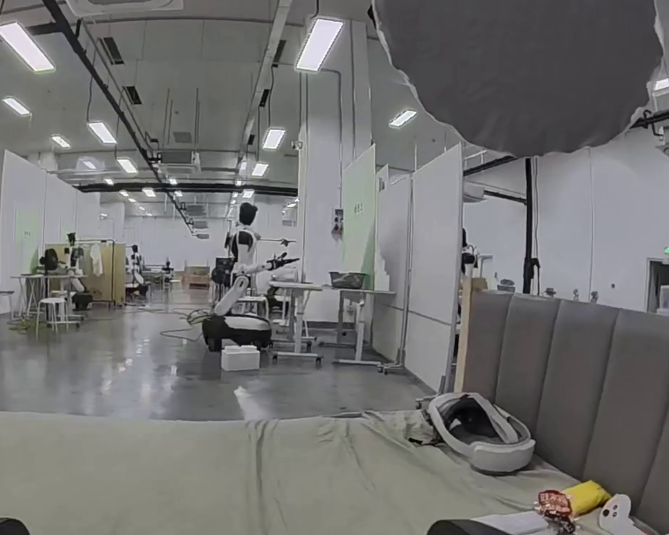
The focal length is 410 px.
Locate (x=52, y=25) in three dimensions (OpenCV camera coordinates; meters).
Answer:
(-2.861, -2.937, 3.407)

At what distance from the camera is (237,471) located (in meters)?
0.670

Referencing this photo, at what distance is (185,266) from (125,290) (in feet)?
3.733

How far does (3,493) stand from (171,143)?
8.000m

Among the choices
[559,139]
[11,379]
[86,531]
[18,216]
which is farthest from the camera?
[18,216]

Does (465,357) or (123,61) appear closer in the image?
(465,357)

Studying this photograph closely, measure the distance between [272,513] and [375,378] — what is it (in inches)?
118.08

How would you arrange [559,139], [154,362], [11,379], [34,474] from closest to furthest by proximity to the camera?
[34,474], [559,139], [11,379], [154,362]

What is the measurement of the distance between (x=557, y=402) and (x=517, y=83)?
838mm

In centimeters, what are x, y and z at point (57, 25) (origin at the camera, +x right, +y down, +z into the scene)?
(-269.2, -281.0, 329.3)

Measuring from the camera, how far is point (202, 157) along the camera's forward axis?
7.514m

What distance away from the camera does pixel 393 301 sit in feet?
12.941

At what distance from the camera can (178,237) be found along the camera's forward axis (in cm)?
687.3

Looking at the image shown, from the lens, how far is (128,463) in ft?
2.060

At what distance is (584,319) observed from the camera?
75.7 centimetres

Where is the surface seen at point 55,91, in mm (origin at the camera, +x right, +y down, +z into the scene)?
(-4598, -3381, 5741)

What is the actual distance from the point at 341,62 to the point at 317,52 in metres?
2.132

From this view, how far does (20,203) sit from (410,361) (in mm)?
6765

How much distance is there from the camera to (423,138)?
7.745m

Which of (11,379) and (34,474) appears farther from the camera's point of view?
(11,379)

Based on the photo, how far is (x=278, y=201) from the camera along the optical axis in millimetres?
7466

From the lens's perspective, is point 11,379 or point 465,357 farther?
point 11,379

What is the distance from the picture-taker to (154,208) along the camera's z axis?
681.5cm
